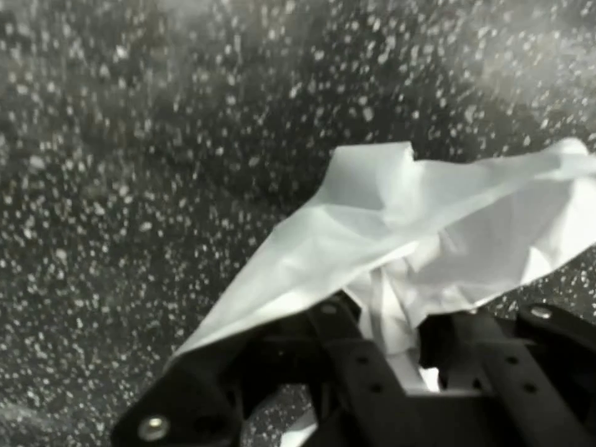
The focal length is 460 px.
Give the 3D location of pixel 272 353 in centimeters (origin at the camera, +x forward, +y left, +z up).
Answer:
(11.0, 0.6, -3.2)

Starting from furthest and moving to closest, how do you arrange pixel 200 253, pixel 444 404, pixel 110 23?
1. pixel 200 253
2. pixel 110 23
3. pixel 444 404

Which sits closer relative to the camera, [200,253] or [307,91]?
[307,91]

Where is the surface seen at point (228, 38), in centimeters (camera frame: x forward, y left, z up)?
(13.5, 2.0, 5.5)

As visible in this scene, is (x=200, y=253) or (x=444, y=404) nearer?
(x=444, y=404)

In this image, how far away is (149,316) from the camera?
0.571ft

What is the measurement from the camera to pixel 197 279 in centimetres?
16.8

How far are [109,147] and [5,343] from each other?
0.095m

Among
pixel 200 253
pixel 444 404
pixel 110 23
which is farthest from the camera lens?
pixel 200 253

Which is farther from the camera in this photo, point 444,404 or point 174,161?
point 174,161

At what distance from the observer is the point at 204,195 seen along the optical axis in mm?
155

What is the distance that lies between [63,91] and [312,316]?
10.2cm

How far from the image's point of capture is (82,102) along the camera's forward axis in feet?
0.464

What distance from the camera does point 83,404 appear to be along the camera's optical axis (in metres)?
0.191

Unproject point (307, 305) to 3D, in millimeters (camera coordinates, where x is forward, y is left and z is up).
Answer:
(121, -2, -22)

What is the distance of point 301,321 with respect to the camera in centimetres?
11.8

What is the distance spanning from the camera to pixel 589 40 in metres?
0.137

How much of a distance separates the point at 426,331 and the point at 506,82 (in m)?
0.081

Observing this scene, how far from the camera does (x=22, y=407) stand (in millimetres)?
192

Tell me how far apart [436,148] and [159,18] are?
0.308ft

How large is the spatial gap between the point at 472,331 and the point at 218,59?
4.09 inches

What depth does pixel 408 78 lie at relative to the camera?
5.54 inches

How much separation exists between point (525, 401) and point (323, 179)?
0.300 feet
